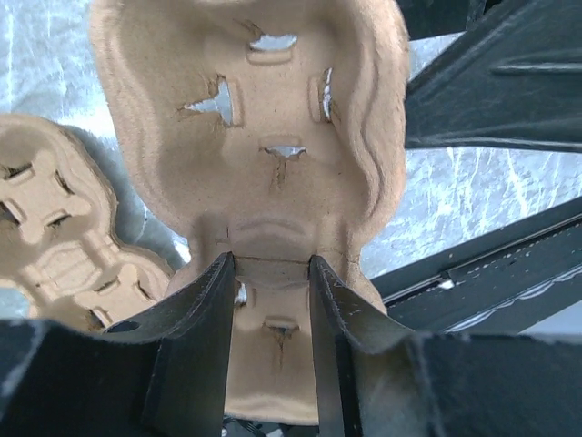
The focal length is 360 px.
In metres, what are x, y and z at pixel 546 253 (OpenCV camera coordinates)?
(0.346, 0.044, 0.474)

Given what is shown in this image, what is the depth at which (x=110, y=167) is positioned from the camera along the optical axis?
0.303m

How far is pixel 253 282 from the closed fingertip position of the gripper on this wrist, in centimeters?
1.7

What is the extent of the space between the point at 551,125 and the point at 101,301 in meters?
0.324

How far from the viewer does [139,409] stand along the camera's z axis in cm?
5.7

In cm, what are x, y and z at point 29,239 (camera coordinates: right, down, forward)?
(-20.4, 1.5, 27.6)

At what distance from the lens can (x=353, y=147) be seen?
0.412 ft

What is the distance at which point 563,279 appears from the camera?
486mm

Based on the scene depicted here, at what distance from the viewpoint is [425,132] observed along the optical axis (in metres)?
0.108

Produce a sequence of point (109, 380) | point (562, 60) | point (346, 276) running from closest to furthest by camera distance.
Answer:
point (109, 380)
point (562, 60)
point (346, 276)

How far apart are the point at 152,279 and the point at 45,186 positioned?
110 mm

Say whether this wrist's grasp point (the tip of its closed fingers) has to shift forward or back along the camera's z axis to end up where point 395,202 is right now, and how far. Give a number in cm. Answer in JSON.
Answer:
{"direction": "back", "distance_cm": 2.3}

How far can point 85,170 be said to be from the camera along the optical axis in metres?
0.243

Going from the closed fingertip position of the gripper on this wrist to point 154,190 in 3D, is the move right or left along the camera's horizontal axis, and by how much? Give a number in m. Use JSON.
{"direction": "left", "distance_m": 0.045}

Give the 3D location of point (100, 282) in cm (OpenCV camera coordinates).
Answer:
(-15.0, 4.9, 28.0)

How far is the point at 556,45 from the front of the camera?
9.3 centimetres

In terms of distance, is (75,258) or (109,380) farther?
(75,258)

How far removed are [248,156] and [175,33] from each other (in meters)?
0.058

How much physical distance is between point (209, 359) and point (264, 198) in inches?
3.02

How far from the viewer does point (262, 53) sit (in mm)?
135

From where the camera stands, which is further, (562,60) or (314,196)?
(314,196)

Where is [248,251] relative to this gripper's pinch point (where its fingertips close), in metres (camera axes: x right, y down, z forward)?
(-0.012, -0.005, 0.003)

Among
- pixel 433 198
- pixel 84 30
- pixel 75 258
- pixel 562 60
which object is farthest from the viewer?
pixel 433 198

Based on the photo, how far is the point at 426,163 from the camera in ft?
1.298

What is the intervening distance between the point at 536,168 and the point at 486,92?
0.430 m

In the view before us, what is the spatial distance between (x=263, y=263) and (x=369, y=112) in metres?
0.077

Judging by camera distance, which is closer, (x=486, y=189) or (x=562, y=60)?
(x=562, y=60)
